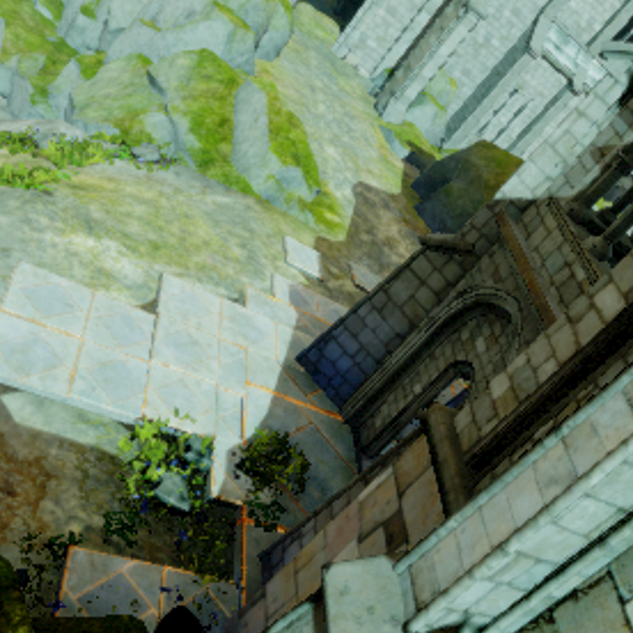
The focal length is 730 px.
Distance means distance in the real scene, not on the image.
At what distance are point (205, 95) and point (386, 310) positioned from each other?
10.1 meters

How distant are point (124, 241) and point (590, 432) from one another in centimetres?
1098

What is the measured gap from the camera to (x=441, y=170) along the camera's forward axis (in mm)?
25900

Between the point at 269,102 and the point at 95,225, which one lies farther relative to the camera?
the point at 269,102

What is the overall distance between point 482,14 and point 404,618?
26.5 m

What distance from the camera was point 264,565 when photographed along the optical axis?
34.3 feet

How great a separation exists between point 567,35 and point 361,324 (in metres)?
26.8

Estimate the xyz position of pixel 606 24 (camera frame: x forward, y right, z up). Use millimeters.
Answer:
(33308, 14098, 14252)

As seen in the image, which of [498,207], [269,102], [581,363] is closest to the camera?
[581,363]

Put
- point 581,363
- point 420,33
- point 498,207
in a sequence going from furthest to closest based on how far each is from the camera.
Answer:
1. point 420,33
2. point 498,207
3. point 581,363

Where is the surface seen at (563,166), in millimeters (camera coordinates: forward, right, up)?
(10922, 3871, 2357)

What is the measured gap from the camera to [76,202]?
14.6m

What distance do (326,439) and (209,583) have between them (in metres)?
3.78

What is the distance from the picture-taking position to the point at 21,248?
1257 centimetres

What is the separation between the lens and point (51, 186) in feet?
49.5

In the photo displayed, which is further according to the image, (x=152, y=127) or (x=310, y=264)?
(x=152, y=127)

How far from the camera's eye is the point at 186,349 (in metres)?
12.8

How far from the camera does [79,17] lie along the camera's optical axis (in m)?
28.4

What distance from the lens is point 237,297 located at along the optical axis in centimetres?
1503

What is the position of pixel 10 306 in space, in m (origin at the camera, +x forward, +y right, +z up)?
(11.39, -4.20, 0.17)

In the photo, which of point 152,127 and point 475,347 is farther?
point 152,127

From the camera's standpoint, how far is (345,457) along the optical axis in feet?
43.1

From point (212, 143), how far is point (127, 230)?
19.1 ft
